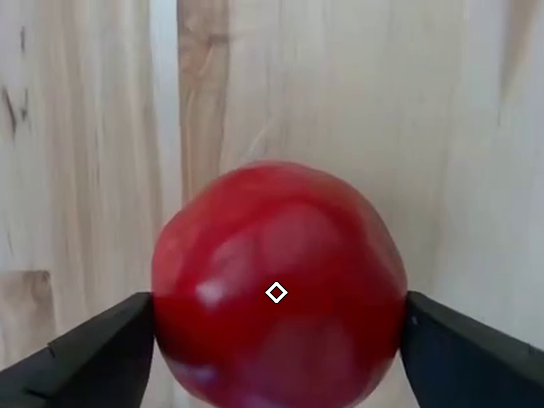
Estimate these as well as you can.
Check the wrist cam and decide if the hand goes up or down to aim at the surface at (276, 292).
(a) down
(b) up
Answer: (b) up
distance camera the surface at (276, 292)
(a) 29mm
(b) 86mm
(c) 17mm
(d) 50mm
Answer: (b) 86mm
